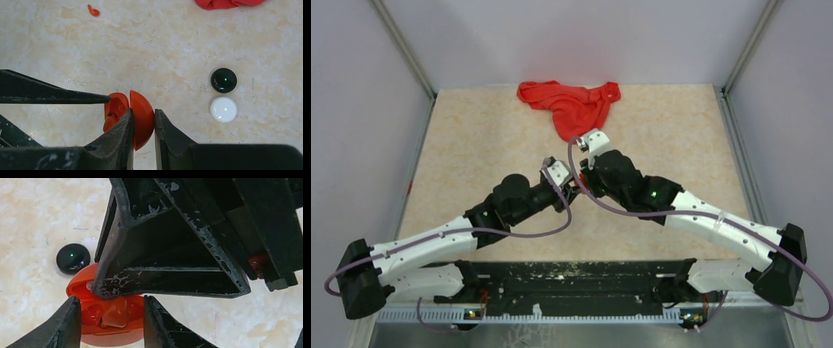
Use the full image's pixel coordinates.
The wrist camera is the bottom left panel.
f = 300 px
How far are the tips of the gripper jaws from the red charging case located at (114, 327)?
19 mm.
